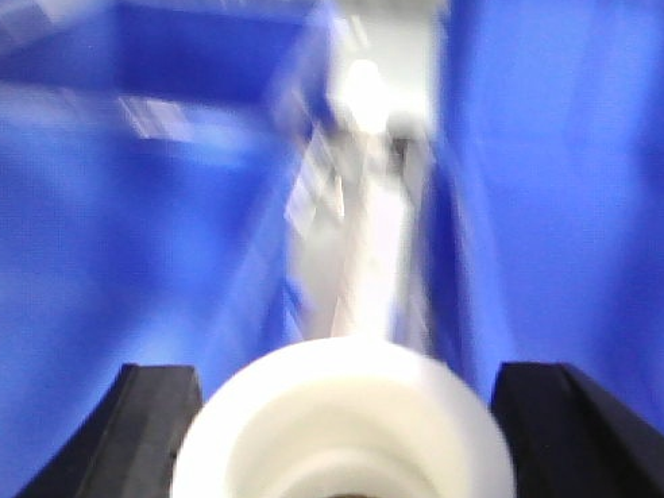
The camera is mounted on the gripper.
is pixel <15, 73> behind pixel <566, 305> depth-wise Yes
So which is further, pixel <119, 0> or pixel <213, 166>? pixel <119, 0>
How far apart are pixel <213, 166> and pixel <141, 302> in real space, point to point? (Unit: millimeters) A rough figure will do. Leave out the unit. 149
